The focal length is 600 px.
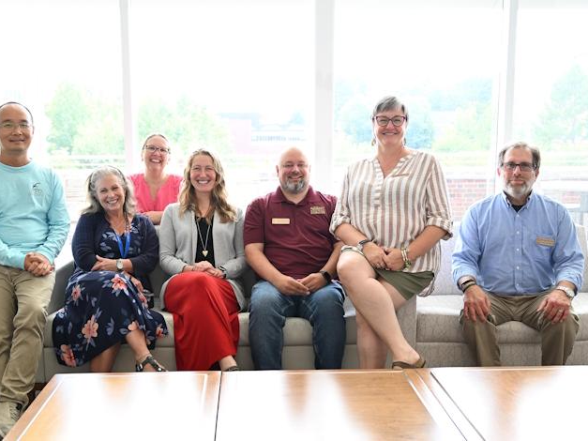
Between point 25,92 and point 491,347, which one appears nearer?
point 491,347

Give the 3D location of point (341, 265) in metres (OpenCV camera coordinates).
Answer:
(0.23, 0.22, 2.97)

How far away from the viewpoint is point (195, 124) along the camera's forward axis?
4404 mm

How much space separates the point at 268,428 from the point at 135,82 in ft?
10.7

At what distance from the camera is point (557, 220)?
3.16 metres

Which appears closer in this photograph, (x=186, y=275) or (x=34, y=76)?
(x=186, y=275)

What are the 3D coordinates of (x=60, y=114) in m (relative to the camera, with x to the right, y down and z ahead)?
(-1.71, -0.77, 4.35)

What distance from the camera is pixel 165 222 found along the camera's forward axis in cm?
330

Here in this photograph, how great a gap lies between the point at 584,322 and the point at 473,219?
73cm

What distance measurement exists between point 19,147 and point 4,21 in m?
1.75

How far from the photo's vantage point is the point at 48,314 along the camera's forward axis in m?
2.96

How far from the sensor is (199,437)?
160cm

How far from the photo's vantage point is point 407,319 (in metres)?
2.96

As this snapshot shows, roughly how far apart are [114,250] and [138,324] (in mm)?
529

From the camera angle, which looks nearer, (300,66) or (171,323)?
(171,323)

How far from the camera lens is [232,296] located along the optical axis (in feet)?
10.0

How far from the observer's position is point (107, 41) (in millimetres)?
4273

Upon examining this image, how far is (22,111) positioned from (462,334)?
8.20 ft

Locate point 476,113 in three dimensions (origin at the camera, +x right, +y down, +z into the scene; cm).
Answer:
(134, -79, 451)

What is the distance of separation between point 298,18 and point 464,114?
4.61ft

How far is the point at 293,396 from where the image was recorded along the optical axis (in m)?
1.88
